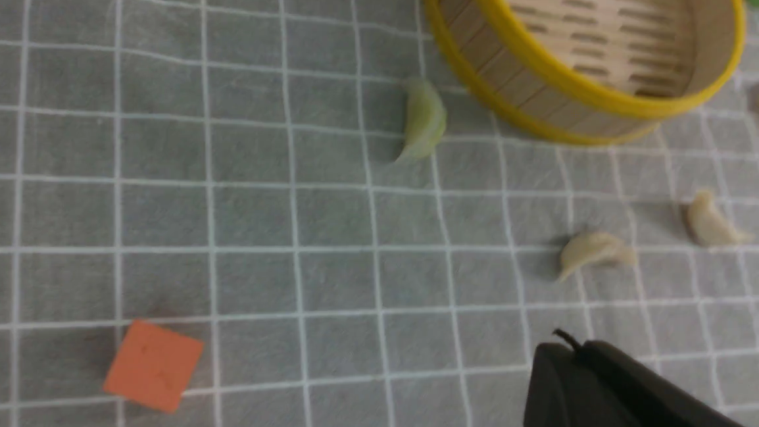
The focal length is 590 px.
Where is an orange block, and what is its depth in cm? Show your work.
Pixel: (158, 354)
Edge pixels: (140, 403), (166, 329)
Size in pixels = √((166 − 140)² + (403 − 329)²) = 78 px
Physical size ≈ 3.4 cm
Depth = focal length × physical size ÷ size in pixels = 590 × 3.4 ÷ 78 = 25.7 cm
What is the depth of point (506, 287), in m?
0.374
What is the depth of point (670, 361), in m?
0.399
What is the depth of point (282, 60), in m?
0.363
